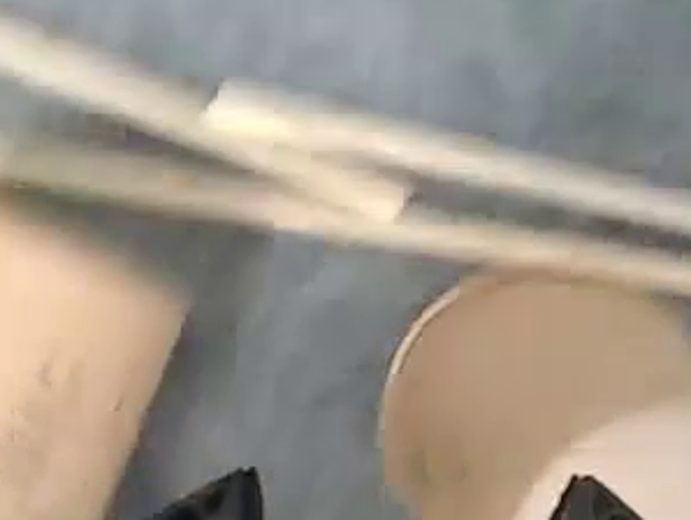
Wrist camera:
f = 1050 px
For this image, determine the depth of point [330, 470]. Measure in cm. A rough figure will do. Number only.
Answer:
24
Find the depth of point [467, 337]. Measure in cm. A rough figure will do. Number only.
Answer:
21
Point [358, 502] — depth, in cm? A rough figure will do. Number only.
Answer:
24
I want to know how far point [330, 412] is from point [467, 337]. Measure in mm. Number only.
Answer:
43
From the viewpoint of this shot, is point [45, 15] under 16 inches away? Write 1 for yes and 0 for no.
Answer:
1
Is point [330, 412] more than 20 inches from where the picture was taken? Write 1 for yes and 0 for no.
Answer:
0
